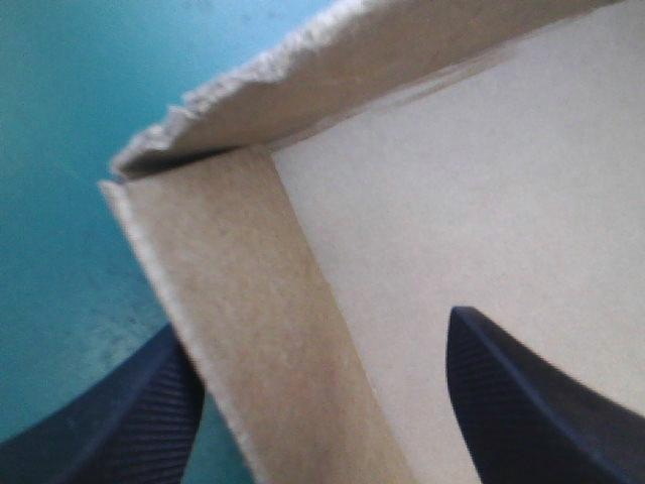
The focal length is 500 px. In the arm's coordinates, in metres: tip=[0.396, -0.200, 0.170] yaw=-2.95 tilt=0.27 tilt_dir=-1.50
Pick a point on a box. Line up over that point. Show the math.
Box: pixel (419, 158)
Where the gripper would land: (316, 283)
Error right in the picture ≈ 0.041 m
Error up in the picture ≈ 0.045 m
Picture right, in the arm's axes = (cos(yaw), sin(yaw)) = (cos(-2.95), sin(-2.95)) = (-0.982, -0.190)
Picture up, in the arm's axes = (-sin(yaw), cos(yaw)) = (0.190, -0.982)
Move = error right × picture right + error up × picture up = 0.041 × (-0.982, -0.190) + 0.045 × (0.190, -0.982) = (-0.032, -0.052) m
Target = tip + move = (0.396, -0.200) + (-0.032, -0.052) = (0.364, -0.252) m
Length of the move = √((-0.032)² + (-0.052)²) = 0.061 m
Lined up to begin with (within 0.02 m)? 0.061 ≥ 0.02, so no
